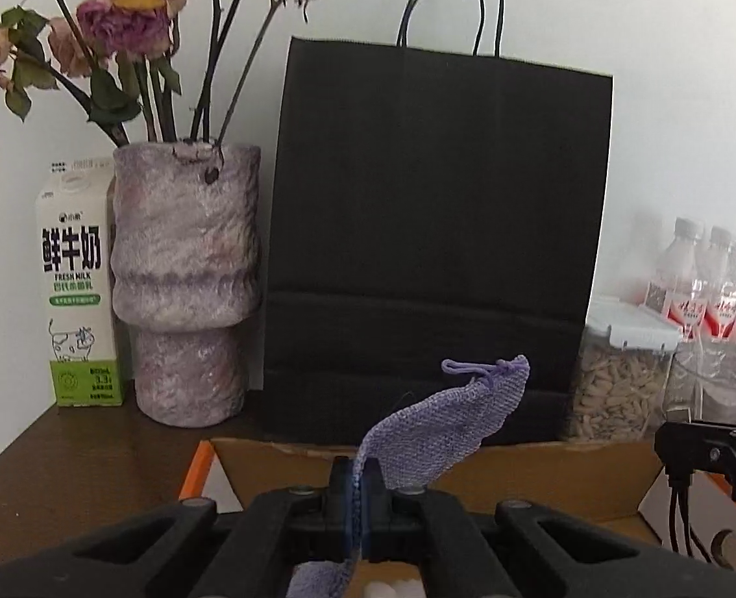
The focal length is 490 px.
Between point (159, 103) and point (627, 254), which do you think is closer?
point (159, 103)

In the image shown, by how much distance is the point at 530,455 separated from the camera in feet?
0.91

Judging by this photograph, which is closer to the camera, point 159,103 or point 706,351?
point 159,103

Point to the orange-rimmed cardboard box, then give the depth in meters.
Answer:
(588, 478), 0.290 meters

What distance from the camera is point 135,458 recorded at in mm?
339

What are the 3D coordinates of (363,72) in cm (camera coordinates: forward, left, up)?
(33.7, 0.3, 17.1)

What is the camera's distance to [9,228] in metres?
0.46

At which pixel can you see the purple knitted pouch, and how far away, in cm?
(442, 430), 15.3 cm

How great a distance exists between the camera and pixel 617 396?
38.7 centimetres

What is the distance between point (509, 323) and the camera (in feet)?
1.21

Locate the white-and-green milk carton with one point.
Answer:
[78, 284]

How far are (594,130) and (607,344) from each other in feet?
0.57

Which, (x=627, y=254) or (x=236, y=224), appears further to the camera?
(x=627, y=254)

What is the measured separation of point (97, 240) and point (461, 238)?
0.996 feet

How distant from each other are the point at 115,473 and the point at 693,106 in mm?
672

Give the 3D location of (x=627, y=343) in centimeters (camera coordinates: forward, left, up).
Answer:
(36.5, -21.8, -3.3)

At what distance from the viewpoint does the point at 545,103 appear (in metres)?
0.33

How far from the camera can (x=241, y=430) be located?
397 millimetres

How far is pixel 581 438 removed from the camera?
0.40m

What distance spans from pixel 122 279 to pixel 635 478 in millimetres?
425
